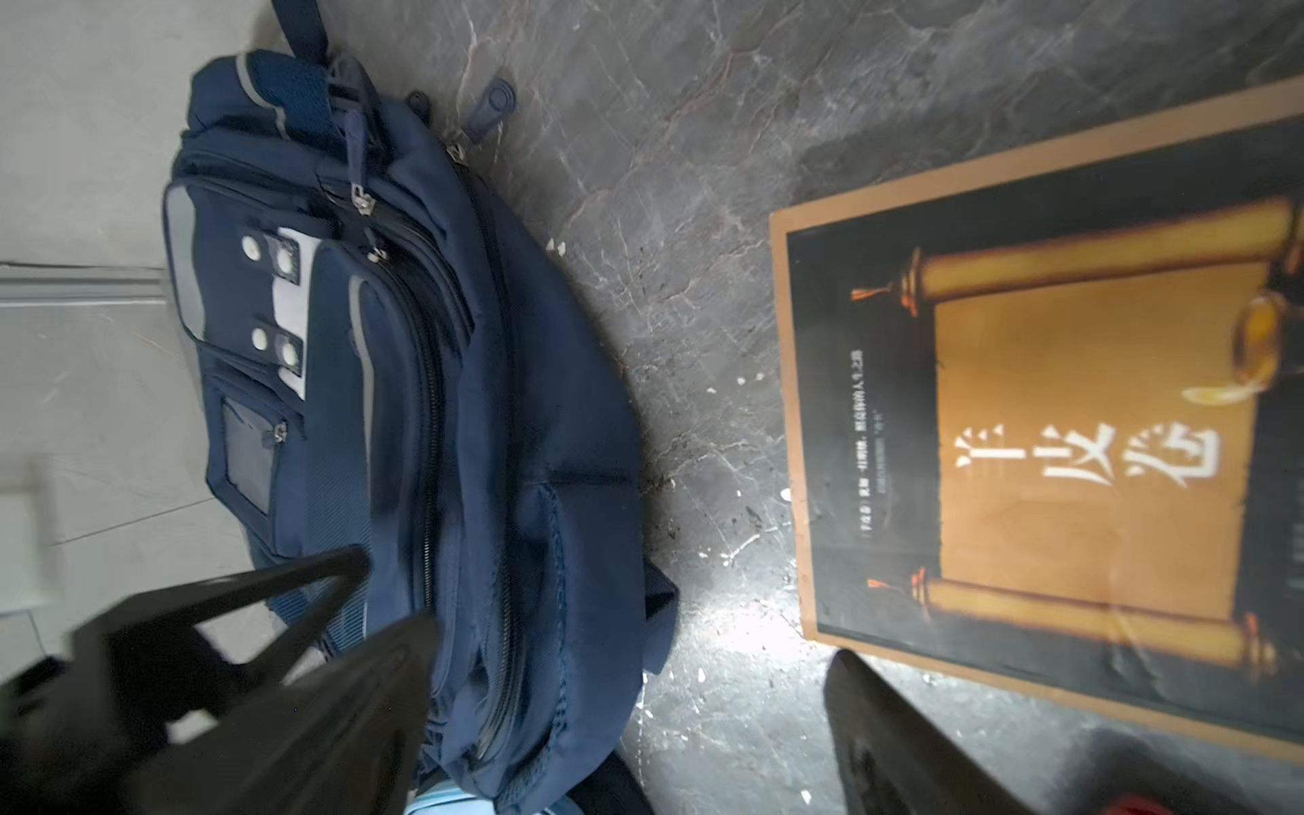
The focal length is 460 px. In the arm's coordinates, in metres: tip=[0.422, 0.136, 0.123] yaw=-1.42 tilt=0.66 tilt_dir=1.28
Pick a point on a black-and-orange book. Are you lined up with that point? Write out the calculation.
Black-and-orange book: pixel (1057, 422)
Going straight down, the gripper lands at: (777, 491)
Gap right in the image ≈ 0.076 m
Gap up in the image ≈ 0.040 m
Image right, in the arm's axes = (cos(yaw), sin(yaw)) = (cos(-1.42), sin(-1.42)) = (0.150, -0.989)
Image up, in the arm's axes = (-sin(yaw), cos(yaw)) = (0.989, 0.150)
Move = gap right * image right + gap up * image up = 0.076 * (0.150, -0.989) + 0.040 * (0.989, 0.150) = (0.051, -0.069) m
New position = tip + move = (0.422, 0.136) + (0.051, -0.069) = (0.473, 0.067) m
Length of the move = sqrt(0.051^2 + (-0.069)^2) = 0.086 m
Lined up (within 0.02 m)? 0.086 >= 0.02, so no
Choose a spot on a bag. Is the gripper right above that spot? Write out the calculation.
Bag: pixel (460, 422)
Going straight down, the gripper lands at: (777, 491)
Gap right in the image ≈ -0.111 m
Gap up in the image ≈ 0.025 m
Image right, in the arm's axes = (cos(yaw), sin(yaw)) = (cos(-1.42), sin(-1.42)) = (0.150, -0.989)
Image up, in the arm's axes = (-sin(yaw), cos(yaw)) = (0.989, 0.150)
Move = gap right * image right + gap up * image up = -0.111 * (0.150, -0.989) + 0.025 * (0.989, 0.150) = (0.008, 0.114) m
New position = tip + move = (0.422, 0.136) + (0.008, 0.114) = (0.430, 0.250) m
Length of the move = sqrt(0.008^2 + 0.114^2) = 0.114 m
Lined up (within 0.02 m)? 0.114 >= 0.02, so no
